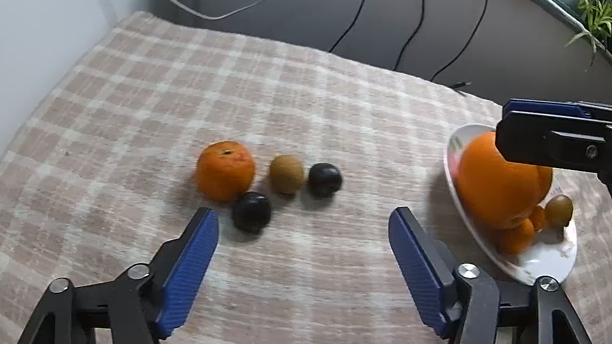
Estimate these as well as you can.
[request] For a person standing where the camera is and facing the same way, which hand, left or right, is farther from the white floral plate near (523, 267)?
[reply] left
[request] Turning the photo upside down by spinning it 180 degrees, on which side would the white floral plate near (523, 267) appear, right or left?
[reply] left
